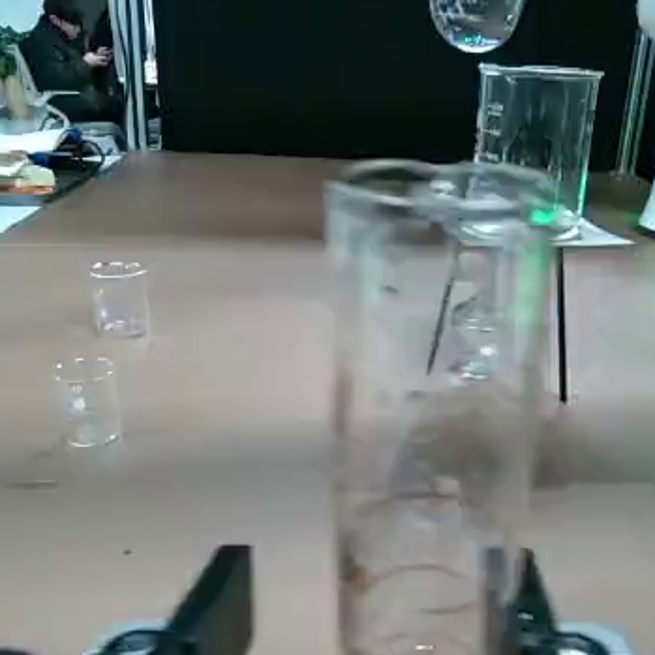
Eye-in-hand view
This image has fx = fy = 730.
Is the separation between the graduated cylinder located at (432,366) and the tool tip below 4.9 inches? Yes
